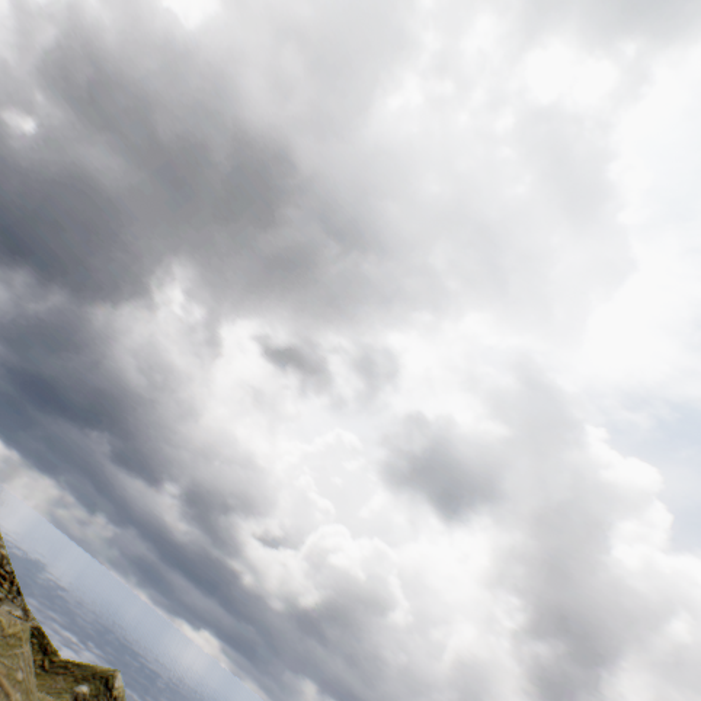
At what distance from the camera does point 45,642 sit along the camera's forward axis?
124 ft

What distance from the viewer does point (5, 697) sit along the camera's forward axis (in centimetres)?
1755

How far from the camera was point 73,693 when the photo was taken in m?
33.1

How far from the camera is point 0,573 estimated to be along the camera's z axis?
40156 mm

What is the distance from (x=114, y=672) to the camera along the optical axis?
36.3 metres

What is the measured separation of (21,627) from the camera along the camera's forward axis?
1979 cm

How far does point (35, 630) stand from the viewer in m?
38.1

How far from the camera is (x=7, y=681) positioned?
58.9 feet
